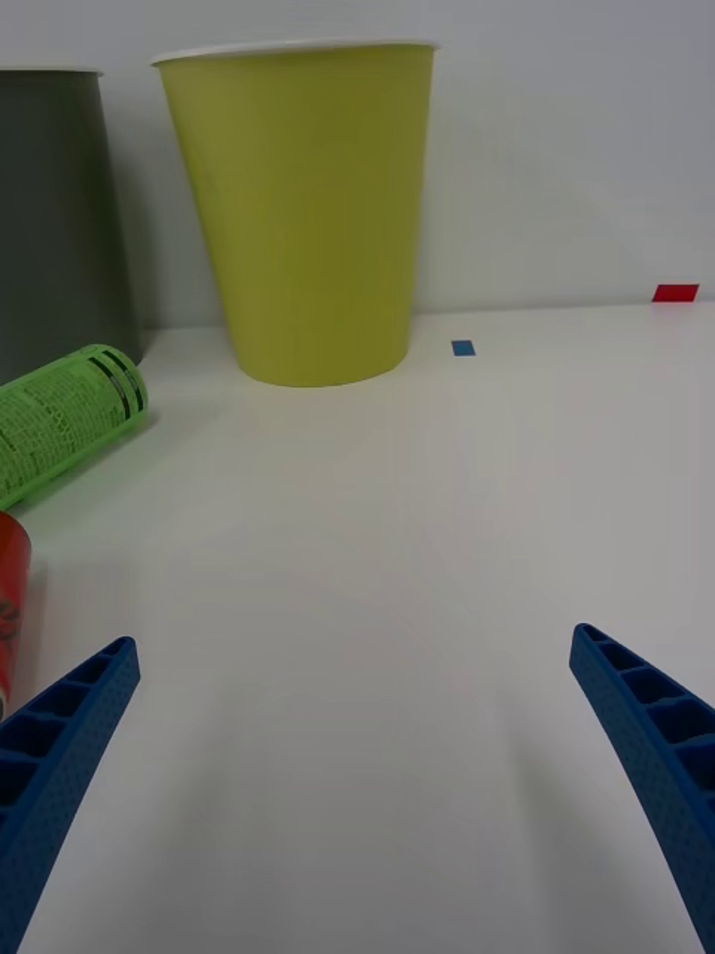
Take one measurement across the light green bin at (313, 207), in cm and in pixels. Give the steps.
True size: about 22.9 cm
Edges: (293, 42), (302, 386)
Apparent size = sqrt((302 - 293)^2 + (386 - 42)^2) = 344 px
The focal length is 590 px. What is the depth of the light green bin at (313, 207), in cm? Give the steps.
Distance = focal length * true size / apparent size = 590 * 22.9 / 344 = 39.3 cm
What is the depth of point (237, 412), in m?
0.452
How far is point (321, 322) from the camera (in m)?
0.451
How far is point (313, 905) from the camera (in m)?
0.172
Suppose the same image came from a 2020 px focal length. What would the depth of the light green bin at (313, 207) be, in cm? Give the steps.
Distance = focal length * true size / apparent size = 2020 * 22.9 / 344 = 134.5 cm
